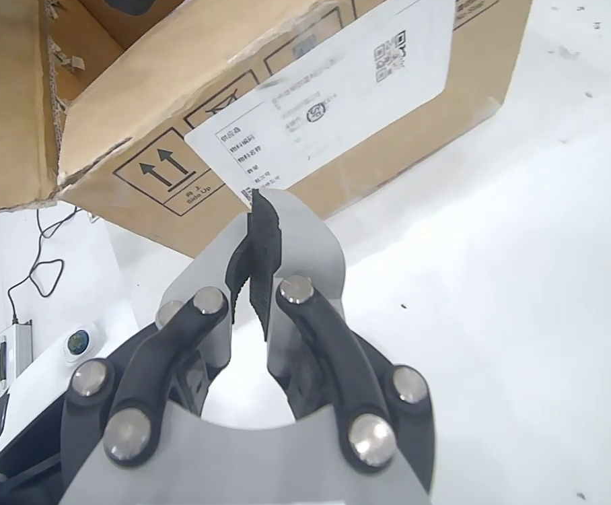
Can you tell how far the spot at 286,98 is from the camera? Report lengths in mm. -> 131
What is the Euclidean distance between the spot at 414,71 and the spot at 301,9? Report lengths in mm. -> 74
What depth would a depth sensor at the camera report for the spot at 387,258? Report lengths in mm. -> 234
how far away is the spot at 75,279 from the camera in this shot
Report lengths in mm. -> 1090
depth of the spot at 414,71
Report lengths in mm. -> 155
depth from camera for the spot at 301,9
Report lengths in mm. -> 104
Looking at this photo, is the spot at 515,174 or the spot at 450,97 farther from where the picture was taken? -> spot at 515,174
